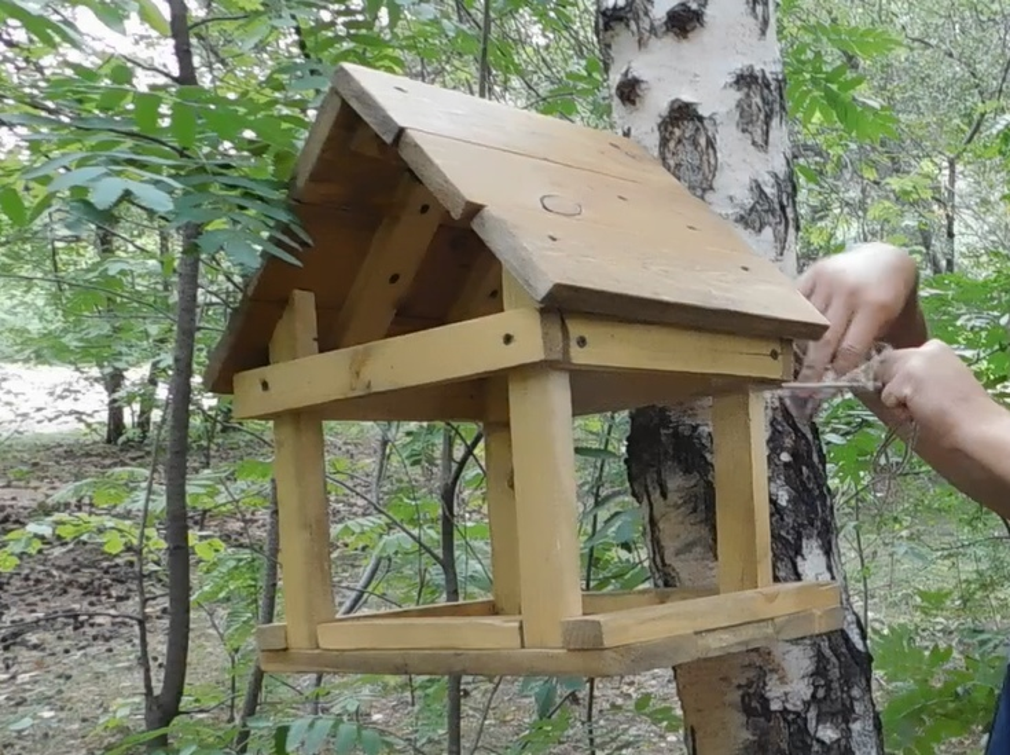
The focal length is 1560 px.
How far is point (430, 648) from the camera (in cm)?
95.4
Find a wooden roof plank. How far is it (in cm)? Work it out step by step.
Location: (610, 242)
Endpoints: (400, 147), (825, 325)
Size in the image = sqrt((825 - 400)^2 + (325 - 147)^2) = 461 px
True size ≈ 28.5 cm
Distance = focal length * true size / size in the image = 1560 * 28.5 / 461 = 96.4 cm
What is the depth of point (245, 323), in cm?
107.7
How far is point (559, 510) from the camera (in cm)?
91.3
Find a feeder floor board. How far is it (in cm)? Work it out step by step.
Location: (587, 636)
Endpoints: (261, 656), (838, 615)
Size in the image = sqrt((838 - 261)^2 + (656 - 615)^2) = 578 px
True size ≈ 35.2 cm
Distance = focal length * true size / size in the image = 1560 * 35.2 / 578 = 95.0 cm
